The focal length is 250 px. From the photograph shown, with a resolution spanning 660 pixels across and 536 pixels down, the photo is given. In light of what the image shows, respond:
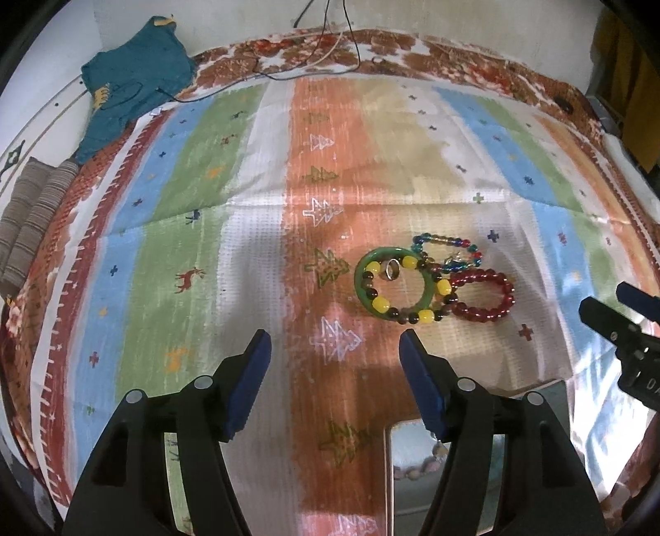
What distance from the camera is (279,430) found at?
0.520 ft

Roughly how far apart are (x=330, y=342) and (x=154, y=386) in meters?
0.169

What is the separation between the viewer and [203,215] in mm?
257

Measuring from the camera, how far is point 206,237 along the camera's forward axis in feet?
0.798

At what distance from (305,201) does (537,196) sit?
34.6 cm

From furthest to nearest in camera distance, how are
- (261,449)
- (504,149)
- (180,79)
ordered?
(180,79), (504,149), (261,449)

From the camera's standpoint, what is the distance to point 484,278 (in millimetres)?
226

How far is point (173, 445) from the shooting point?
0.145m

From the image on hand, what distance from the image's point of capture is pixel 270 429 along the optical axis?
15.9 centimetres

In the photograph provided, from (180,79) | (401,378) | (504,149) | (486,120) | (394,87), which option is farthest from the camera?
(180,79)

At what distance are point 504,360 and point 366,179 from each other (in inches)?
9.73

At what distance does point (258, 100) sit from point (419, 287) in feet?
1.462

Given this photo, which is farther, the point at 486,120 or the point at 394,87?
the point at 394,87

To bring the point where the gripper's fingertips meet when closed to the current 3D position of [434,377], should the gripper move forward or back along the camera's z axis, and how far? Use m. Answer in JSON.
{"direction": "back", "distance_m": 0.050}

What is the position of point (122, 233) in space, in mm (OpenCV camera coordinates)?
(-292, -53, 254)

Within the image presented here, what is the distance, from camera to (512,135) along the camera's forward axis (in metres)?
0.373

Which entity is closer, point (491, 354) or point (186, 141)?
point (491, 354)

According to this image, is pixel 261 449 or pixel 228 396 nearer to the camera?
pixel 228 396

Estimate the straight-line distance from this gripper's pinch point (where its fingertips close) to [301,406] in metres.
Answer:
0.081

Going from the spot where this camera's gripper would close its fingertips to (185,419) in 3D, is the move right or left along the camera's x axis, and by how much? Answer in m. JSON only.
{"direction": "left", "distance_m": 0.044}

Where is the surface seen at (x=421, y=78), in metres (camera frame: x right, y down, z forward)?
(0.218, -0.485, 0.473)

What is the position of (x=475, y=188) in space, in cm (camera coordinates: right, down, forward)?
(18.2, -10.8, 27.9)

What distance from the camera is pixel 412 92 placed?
41.7 centimetres

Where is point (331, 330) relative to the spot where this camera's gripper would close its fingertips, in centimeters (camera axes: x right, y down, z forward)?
(-0.3, 1.3, 7.1)

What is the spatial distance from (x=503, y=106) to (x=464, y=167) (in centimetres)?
41.7

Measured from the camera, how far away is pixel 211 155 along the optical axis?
1.034 feet

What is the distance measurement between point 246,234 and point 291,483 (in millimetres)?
229
